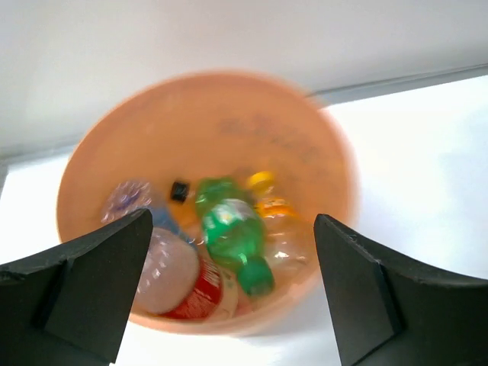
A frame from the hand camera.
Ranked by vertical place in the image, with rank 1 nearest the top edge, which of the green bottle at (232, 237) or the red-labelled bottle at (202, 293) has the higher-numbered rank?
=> the red-labelled bottle
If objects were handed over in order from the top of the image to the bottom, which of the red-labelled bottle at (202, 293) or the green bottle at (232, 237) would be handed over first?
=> the green bottle
